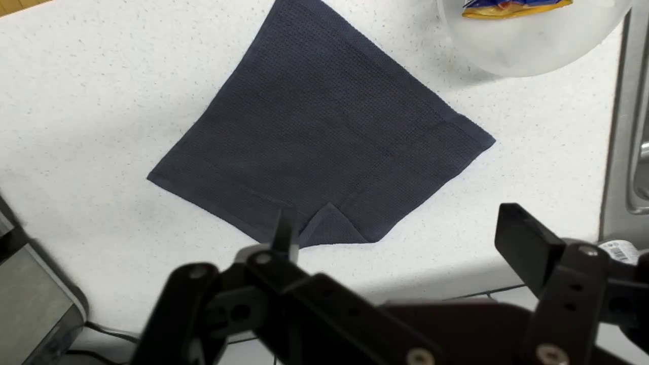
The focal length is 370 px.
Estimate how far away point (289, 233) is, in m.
0.135
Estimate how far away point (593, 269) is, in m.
0.102
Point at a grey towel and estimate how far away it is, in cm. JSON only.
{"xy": [325, 137], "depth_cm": 52.1}
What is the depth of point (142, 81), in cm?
47.8
